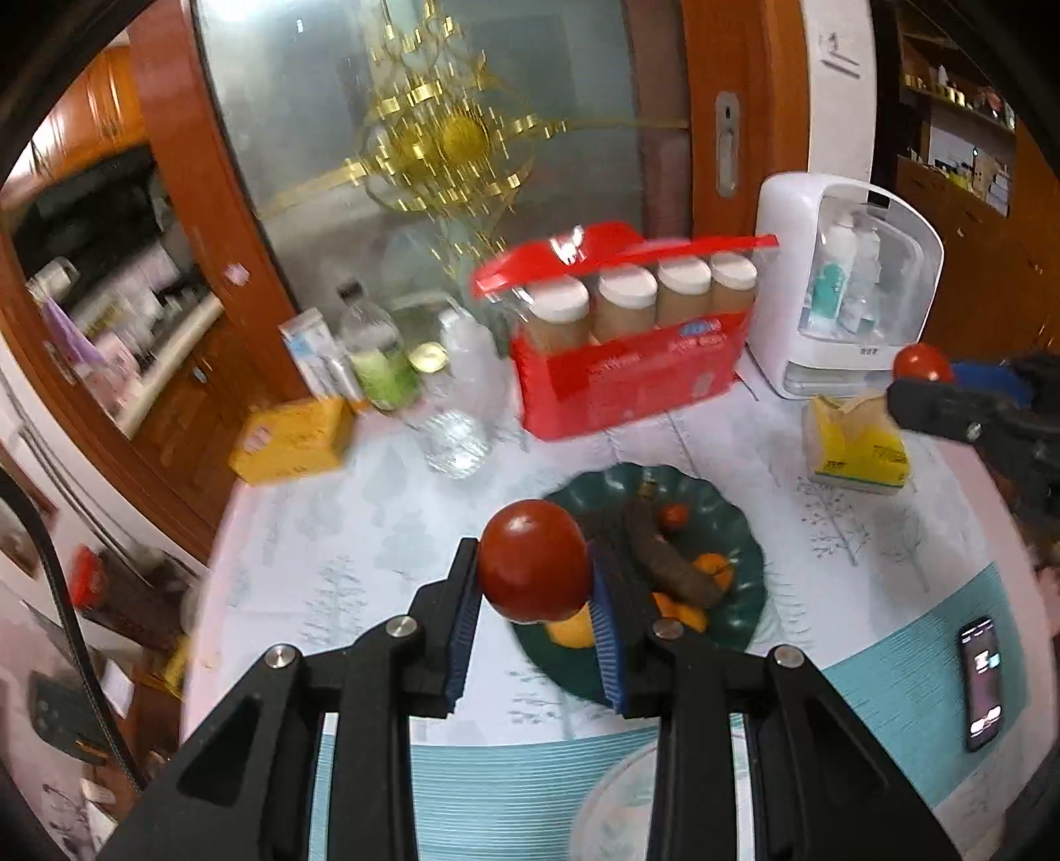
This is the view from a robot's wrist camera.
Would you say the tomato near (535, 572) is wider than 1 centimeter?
yes

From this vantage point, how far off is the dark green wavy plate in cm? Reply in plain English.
Its depth is about 36.2 centimeters.

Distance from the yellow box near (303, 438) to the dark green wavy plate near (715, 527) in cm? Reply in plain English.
Around 50.8 centimeters, point to point.

